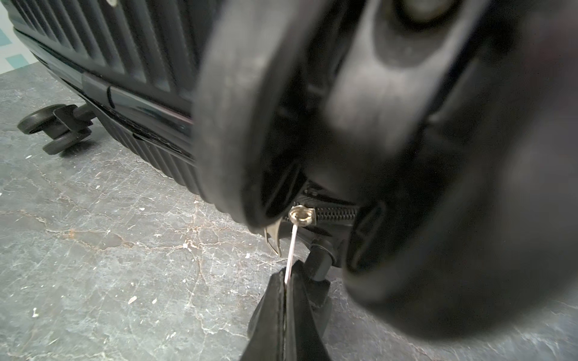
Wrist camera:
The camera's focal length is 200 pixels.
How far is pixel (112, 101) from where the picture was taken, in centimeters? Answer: That's 12.1 cm.
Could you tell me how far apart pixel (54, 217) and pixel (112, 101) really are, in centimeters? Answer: Roughly 20.1 cm in a straight line.
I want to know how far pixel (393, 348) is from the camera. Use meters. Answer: 0.161 m from the camera.
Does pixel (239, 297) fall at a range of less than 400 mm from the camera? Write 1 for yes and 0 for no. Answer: 1
